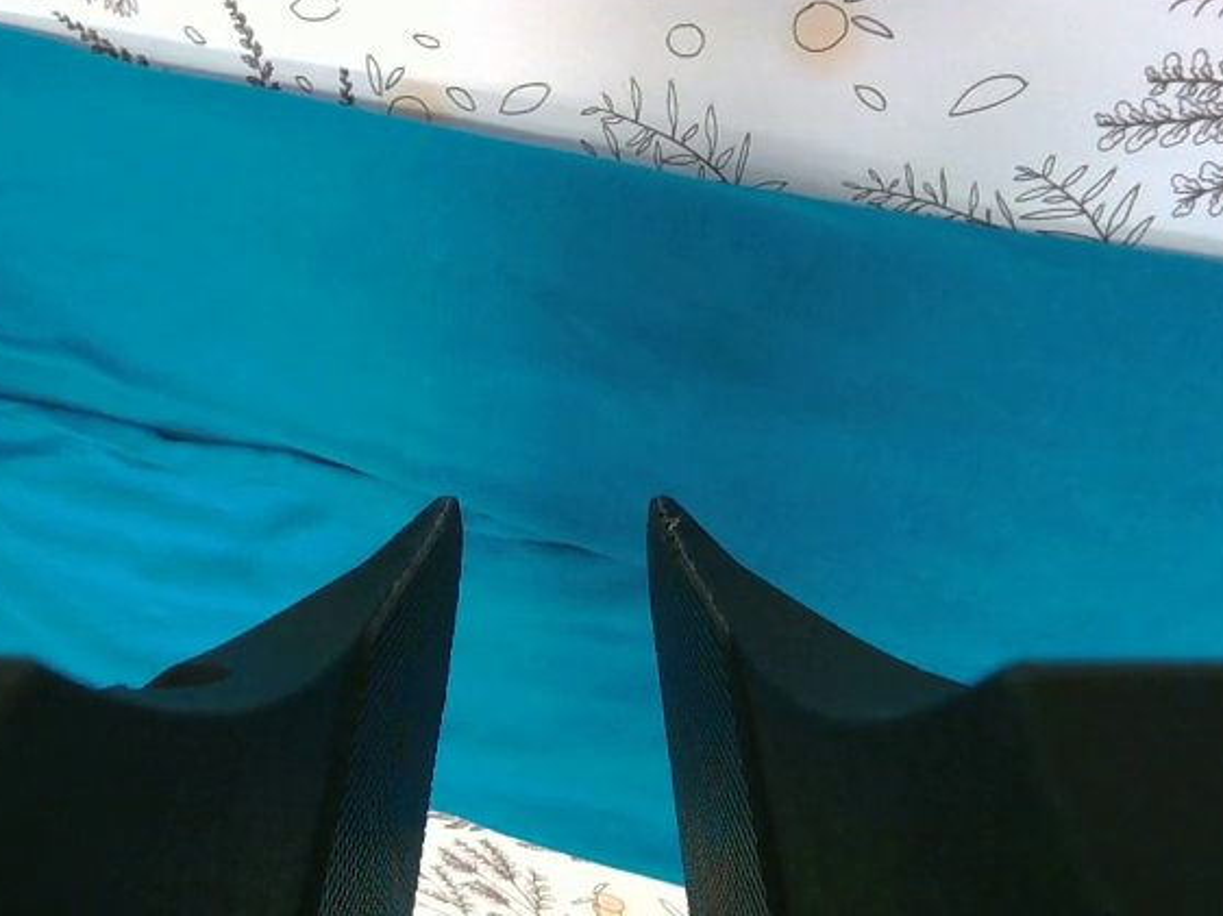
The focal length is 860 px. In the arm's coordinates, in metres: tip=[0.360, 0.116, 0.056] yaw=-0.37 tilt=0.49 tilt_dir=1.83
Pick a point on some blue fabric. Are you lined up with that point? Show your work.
Blue fabric: pixel (973, 438)
Going straight down, the gripper lands at: (611, 410)
Error right in the picture: about 0.072 m
Error up in the picture: about 0.006 m, after correcting for the viewing angle (in raw pixels, the point is below the landing spot)
Picture right, in the arm's axes = (cos(yaw), sin(yaw)) = (cos(-0.37), sin(-0.37)) = (0.932, -0.362)
Picture up, in the arm's axes = (-sin(yaw), cos(yaw)) = (0.362, 0.932)
Move = error right * picture right + error up * picture up = 0.072 * (0.932, -0.362) + 0.006 * (0.362, 0.932) = (0.069, -0.020) m
Goal = tip + move = (0.360, 0.116) + (0.069, -0.020) = (0.429, 0.096) m
Distance to move = sqrt(0.069^2 + (-0.020)^2) = 0.072 m
Lined up (within 0.02 m)? 0.072 >= 0.02, so no
